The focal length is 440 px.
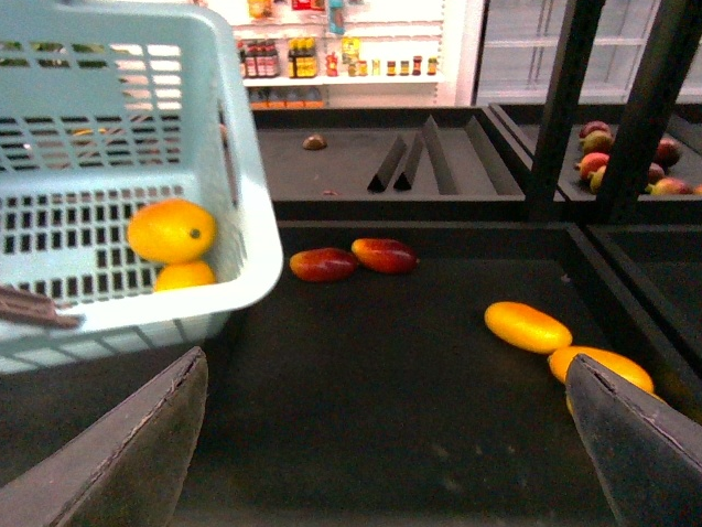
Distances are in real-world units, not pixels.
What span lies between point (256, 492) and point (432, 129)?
1203 mm

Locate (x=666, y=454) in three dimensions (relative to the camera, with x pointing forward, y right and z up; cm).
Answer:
(7.1, 5.2, -3.2)

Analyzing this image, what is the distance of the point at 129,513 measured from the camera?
2.79 inches

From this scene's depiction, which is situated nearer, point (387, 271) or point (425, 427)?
point (425, 427)

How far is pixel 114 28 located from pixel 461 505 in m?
0.566

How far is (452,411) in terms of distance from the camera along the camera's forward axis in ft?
1.864

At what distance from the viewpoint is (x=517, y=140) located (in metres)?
1.208

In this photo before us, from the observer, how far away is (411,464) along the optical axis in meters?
0.509

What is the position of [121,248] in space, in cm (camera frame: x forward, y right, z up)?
(44.7, -23.5, 1.5)

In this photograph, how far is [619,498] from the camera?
83 millimetres

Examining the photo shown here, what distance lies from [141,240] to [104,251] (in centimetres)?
6.1

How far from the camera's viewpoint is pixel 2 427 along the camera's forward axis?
20.78 inches

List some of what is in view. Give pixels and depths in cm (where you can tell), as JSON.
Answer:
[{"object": "lemon", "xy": [183, 273], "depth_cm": 41.4}, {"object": "dark shelf", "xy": [384, 363]}, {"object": "mango", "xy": [172, 230], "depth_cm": 40.6}, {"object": "basket", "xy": [131, 142], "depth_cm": 44.8}]

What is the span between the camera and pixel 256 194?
29.5cm

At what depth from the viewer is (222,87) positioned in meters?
0.344

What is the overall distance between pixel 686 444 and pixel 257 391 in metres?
0.577

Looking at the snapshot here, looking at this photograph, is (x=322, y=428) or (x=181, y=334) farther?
(x=322, y=428)
